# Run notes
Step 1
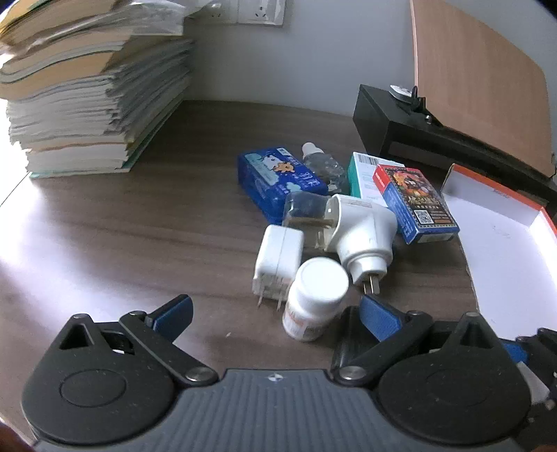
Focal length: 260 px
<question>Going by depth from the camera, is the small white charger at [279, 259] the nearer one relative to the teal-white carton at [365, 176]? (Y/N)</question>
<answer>Y</answer>
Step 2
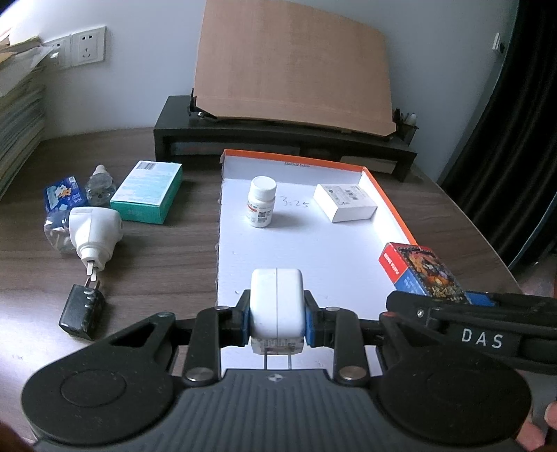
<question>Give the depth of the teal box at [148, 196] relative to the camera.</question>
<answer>~287 mm</answer>
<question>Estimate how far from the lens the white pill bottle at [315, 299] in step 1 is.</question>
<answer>~135 mm</answer>
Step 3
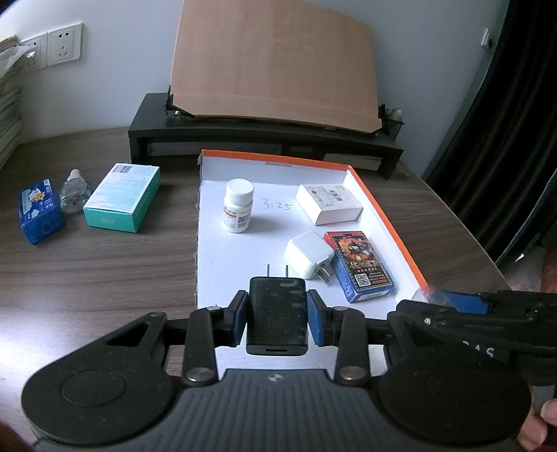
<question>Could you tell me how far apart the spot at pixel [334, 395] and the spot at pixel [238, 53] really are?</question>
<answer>~455 mm</answer>
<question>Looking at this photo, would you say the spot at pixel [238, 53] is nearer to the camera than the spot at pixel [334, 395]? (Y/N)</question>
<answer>N</answer>
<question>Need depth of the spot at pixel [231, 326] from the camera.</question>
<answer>~104 mm</answer>
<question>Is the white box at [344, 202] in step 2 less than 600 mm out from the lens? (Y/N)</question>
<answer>Y</answer>
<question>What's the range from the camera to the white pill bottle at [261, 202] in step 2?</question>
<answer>~300 mm</answer>
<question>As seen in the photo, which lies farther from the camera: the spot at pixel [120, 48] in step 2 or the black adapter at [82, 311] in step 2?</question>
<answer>the spot at pixel [120, 48] in step 2</answer>
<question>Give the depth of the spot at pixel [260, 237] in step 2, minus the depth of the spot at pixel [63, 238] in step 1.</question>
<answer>109 mm</answer>
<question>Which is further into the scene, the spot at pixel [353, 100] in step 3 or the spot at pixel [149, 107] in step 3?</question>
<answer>the spot at pixel [353, 100] in step 3</answer>
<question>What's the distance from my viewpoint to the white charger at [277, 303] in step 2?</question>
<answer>~123 mm</answer>
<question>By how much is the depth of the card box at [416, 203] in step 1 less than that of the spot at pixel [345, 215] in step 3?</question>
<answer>146 mm</answer>
